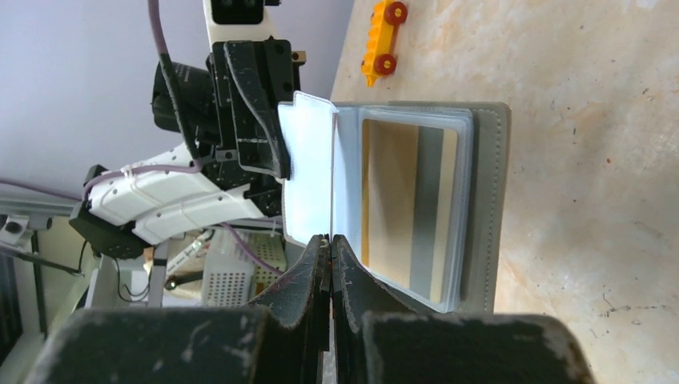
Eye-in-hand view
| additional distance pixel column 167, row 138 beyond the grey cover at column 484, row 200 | 58.3 cm |
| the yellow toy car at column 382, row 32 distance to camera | 45.1 cm |
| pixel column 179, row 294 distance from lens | 148.5 cm |
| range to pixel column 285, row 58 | 27.6 cm |
